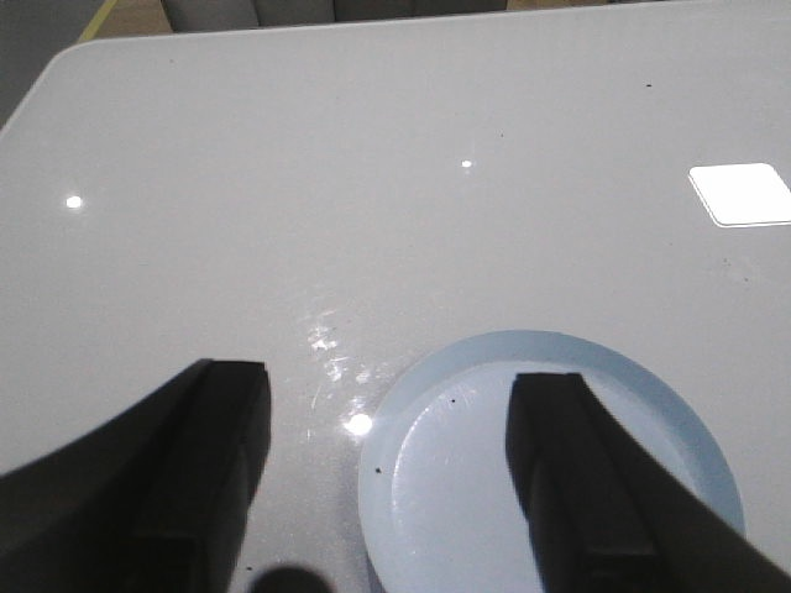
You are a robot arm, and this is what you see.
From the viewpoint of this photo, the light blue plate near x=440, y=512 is 12.3 in away.
